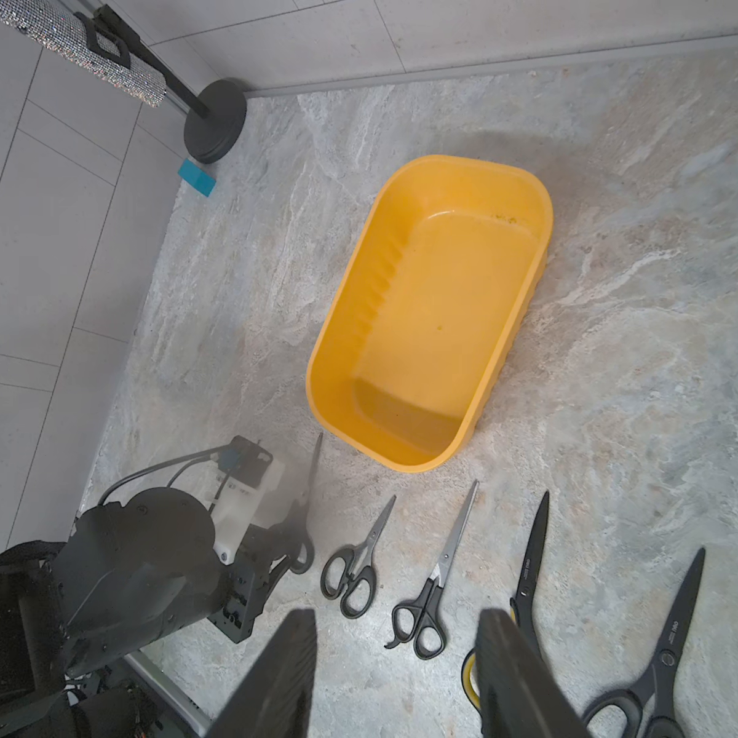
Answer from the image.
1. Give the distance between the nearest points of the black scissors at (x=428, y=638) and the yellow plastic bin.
0.031 m
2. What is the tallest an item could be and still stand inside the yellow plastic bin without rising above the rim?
0.063 m
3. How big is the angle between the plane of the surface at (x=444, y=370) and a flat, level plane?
0 degrees
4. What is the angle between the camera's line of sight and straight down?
33 degrees
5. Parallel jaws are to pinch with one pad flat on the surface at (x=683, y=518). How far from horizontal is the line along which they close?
90 degrees
